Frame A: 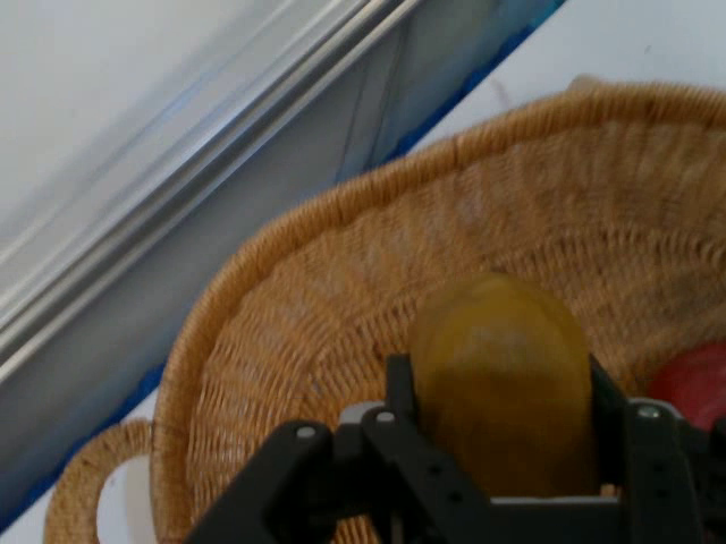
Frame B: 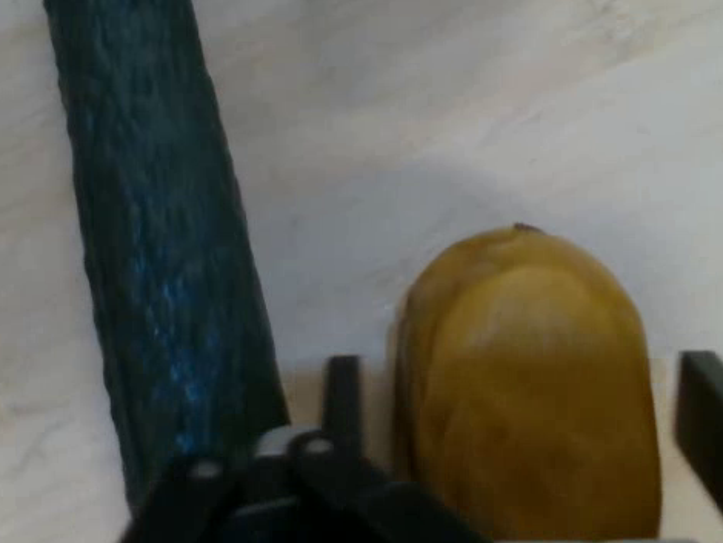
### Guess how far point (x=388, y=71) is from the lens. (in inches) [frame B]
9.6

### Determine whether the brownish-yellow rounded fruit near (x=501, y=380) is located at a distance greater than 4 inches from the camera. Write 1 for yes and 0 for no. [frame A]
1

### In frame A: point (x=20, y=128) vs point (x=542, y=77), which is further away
point (x=542, y=77)

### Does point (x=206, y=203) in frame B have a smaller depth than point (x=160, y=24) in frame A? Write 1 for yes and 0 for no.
1

